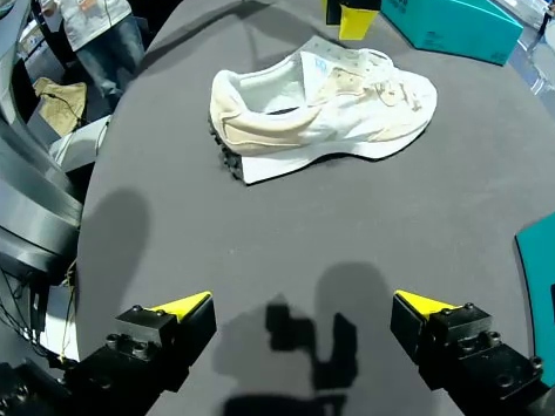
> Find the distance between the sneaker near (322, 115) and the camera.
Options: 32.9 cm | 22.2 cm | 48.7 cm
22.2 cm
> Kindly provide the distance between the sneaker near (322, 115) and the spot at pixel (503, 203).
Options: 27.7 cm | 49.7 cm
27.7 cm
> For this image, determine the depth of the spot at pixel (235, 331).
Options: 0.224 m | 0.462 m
0.224 m
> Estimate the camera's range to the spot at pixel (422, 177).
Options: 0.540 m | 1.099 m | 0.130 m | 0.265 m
0.265 m
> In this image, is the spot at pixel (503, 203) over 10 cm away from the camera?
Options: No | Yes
Yes
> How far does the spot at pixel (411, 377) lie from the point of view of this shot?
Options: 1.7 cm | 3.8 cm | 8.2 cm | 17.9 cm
17.9 cm
